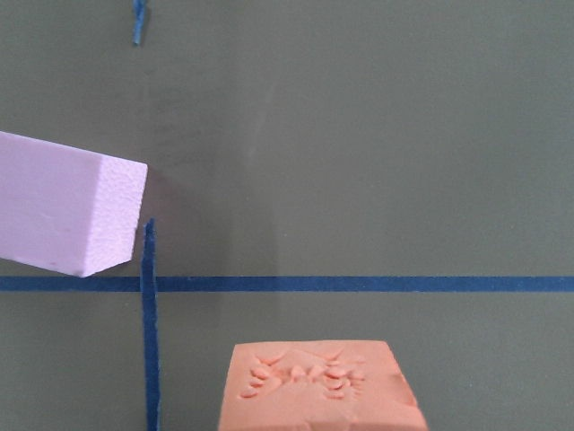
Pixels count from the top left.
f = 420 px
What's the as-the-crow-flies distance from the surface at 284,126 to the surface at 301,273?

0.091 m

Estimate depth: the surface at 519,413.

0.261 m

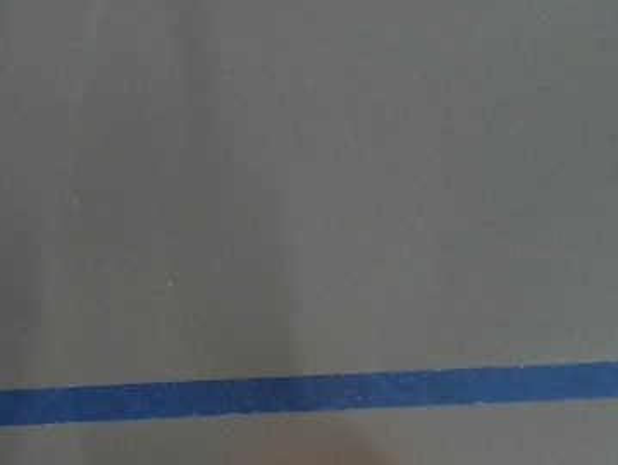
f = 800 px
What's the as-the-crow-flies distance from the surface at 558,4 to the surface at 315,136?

0.070 m

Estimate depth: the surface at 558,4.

0.213 m

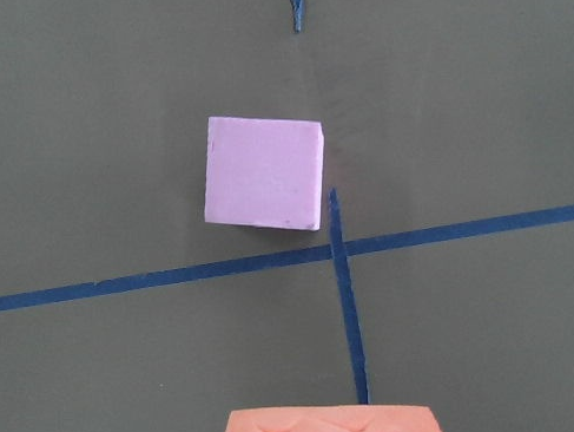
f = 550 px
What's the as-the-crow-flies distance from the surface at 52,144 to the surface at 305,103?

0.174 m

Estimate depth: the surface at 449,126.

0.353 m

